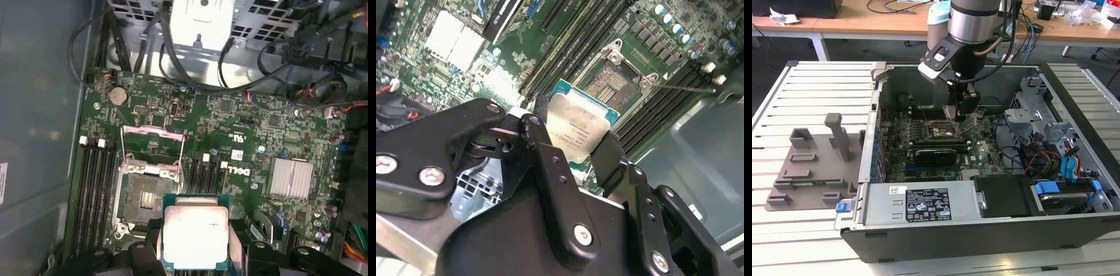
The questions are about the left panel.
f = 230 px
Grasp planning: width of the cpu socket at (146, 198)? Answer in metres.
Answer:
0.076m
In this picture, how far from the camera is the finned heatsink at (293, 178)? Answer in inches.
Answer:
Maybe 10.2in.
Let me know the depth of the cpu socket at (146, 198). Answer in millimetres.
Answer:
I'd say 265mm.
